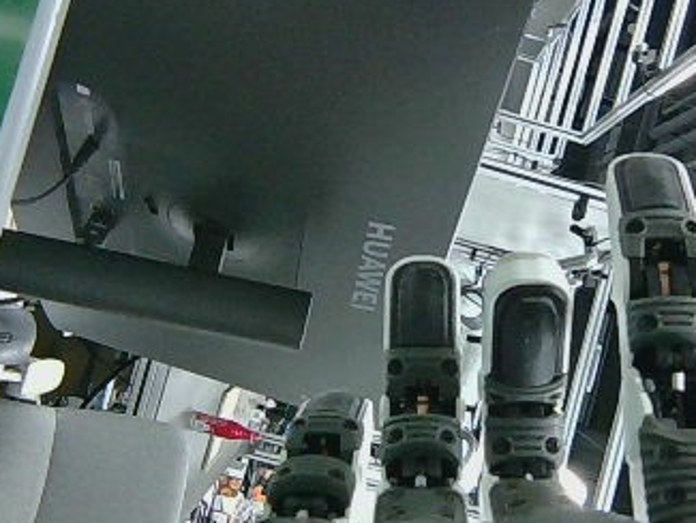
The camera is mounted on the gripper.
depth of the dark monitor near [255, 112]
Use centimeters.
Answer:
61.0 cm, roughly.
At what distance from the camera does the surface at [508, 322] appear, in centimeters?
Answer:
Maybe 21.3 cm.
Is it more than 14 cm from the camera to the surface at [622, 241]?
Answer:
Yes
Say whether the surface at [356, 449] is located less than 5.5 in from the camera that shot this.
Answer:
No
